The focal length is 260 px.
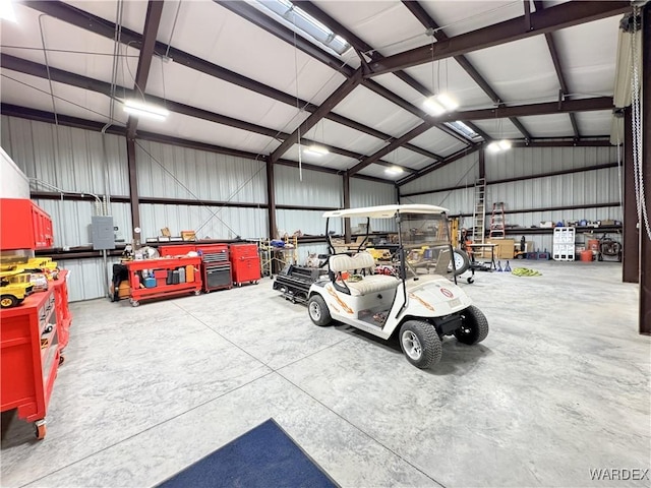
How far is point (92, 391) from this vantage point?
102 inches

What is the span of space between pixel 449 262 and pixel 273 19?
5.37 m

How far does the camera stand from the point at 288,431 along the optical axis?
1965 millimetres

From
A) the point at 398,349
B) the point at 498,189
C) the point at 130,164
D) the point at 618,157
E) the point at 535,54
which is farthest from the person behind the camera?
the point at 498,189

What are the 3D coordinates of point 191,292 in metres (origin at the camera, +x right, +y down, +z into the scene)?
(-3.64, 1.32, 6.96)

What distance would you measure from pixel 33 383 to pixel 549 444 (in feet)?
12.4

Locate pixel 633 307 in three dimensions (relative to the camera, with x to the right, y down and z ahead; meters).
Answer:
(5.41, 1.12, 4.49)

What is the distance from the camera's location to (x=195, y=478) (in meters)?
1.61

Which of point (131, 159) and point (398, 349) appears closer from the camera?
point (398, 349)

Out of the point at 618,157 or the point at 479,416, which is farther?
the point at 618,157

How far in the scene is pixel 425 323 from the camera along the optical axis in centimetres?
276

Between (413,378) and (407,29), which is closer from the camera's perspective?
(413,378)

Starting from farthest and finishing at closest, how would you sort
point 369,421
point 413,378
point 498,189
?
point 498,189 → point 413,378 → point 369,421

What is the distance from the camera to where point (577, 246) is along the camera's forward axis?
1087 centimetres

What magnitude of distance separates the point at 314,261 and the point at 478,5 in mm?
6645

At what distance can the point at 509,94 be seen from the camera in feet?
24.0

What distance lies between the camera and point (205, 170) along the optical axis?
8570 mm

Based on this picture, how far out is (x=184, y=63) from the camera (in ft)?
17.2

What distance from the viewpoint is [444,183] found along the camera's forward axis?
14555 mm

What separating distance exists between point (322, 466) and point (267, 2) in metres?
6.48

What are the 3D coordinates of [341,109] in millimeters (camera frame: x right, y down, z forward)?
(496, -4238, 8039)

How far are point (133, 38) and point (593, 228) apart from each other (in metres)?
15.8

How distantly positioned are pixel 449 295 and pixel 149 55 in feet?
21.1
